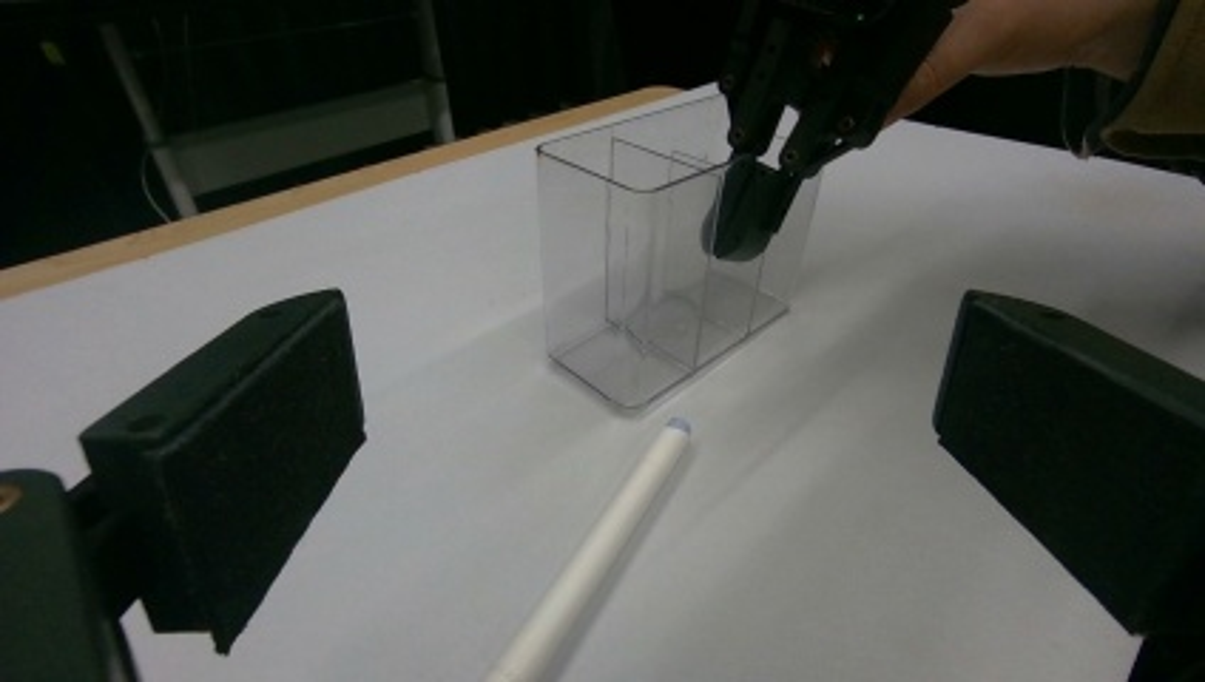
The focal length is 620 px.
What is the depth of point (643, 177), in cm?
28.2
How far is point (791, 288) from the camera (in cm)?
32.7
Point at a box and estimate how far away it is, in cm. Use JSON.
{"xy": [655, 305], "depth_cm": 24.8}
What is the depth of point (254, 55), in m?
1.76
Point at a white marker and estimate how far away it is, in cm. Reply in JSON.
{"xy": [564, 618], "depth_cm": 18.7}
